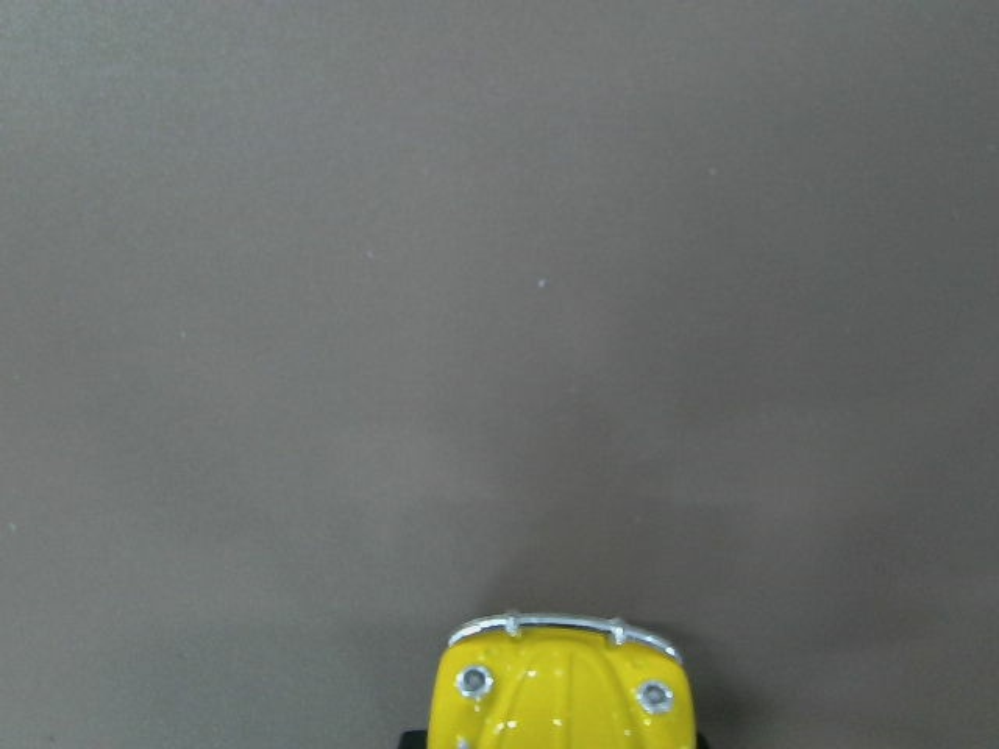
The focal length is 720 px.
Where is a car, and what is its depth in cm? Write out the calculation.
Position in the image: (525, 679)
Endpoints: (436, 680), (687, 680)
Size in the image = 687 - 436 = 251 px
Actual size ≈ 4.5 cm
Distance from the camera = focal length * actual size / size in the image = 720 * 4.5 / 251 = 12.9 cm
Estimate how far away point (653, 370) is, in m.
0.147
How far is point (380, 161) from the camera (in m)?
0.146
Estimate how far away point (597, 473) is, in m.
0.151
